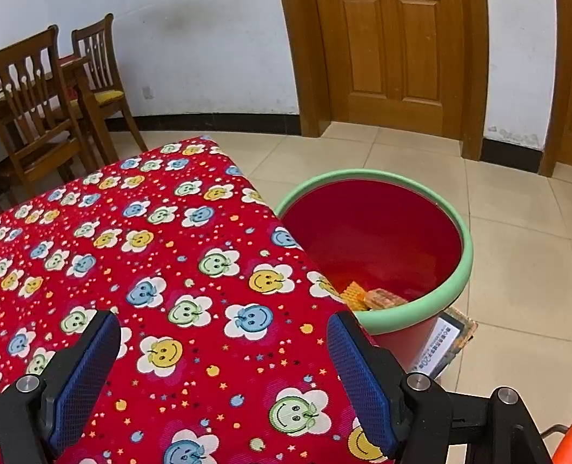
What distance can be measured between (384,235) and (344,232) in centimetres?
6.1

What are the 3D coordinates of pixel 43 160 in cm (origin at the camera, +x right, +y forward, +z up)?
(-97.9, 108.4, 29.9)

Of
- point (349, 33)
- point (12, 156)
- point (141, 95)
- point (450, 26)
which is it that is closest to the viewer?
point (12, 156)

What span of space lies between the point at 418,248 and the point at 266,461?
1.217 ft

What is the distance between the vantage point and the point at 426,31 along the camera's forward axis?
1365 mm

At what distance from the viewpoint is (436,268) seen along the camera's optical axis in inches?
16.75

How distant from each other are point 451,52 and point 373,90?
1.690 ft

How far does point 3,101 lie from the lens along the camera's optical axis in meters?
0.846

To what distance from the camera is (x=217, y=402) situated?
0.658ft

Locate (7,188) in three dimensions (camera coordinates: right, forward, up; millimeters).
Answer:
(-1290, 1157, 207)

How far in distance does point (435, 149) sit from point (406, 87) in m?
0.367

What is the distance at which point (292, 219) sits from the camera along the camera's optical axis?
0.441 metres

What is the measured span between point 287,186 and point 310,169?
0.169 metres

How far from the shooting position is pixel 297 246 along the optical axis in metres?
0.319

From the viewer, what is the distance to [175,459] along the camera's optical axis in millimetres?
166

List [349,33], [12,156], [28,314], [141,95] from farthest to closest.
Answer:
[141,95]
[349,33]
[12,156]
[28,314]

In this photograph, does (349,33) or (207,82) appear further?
(207,82)

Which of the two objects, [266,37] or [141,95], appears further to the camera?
[141,95]

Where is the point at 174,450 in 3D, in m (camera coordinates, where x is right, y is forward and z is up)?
(-0.065, 0.172, -0.141)

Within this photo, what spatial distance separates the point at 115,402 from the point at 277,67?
1.755 metres

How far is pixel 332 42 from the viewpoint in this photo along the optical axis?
1.617 metres

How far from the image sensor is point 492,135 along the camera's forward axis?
136.7 centimetres

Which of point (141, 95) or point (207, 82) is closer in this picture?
point (207, 82)
